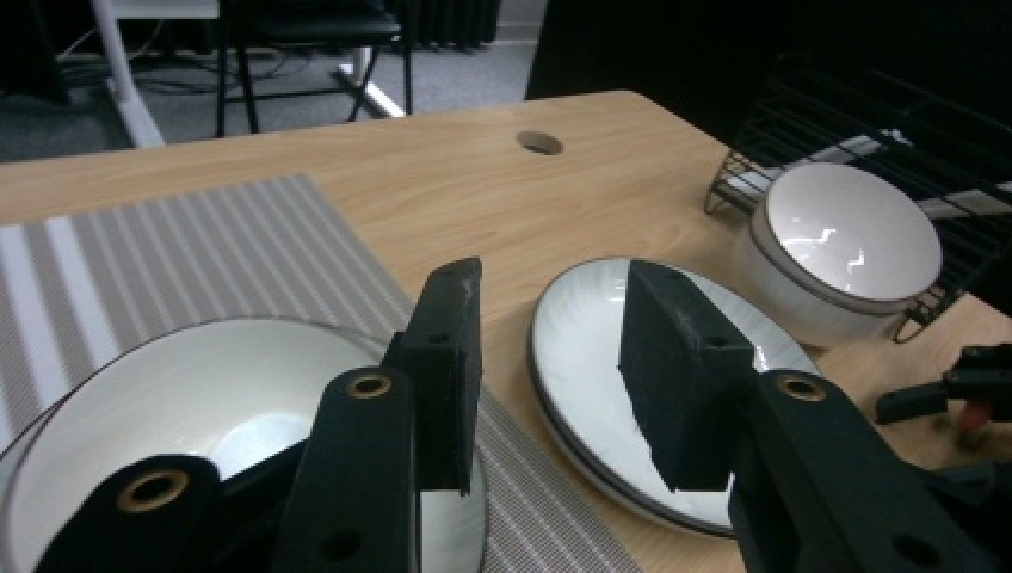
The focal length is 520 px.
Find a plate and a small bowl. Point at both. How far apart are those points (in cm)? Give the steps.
Plate: pixel (581, 304), depth ≈ 32.6 cm
Small bowl: pixel (838, 249), depth ≈ 33.6 cm
Difference across the image ≈ 17.4 cm
Depth difference = 33.6 - 32.6 = 1.0 cm
Straight-line distance = √(difference across the image² + depth difference²) = √(17.4² + 1.0²) = 17.4 cm
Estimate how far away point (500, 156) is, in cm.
49.8
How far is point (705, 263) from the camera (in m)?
0.436
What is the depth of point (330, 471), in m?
0.055
